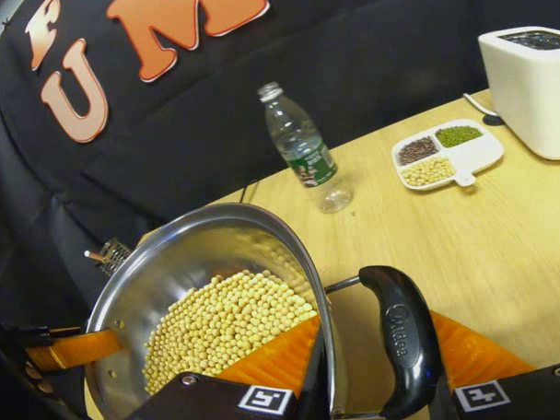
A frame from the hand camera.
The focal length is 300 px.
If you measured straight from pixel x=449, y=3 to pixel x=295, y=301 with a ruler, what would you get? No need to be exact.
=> Just about 67 cm.
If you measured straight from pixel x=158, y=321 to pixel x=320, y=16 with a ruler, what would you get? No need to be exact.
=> Just about 63 cm.
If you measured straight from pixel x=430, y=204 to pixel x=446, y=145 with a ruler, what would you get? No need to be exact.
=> Just about 12 cm.
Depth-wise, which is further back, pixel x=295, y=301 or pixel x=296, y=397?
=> I think pixel x=295, y=301.
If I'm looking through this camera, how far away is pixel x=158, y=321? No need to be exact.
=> The depth is 26 cm.
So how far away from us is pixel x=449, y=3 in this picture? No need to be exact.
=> It's about 39 cm away.
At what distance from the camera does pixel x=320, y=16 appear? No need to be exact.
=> 48 cm or so.
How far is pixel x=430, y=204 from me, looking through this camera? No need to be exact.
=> 33 cm, roughly.
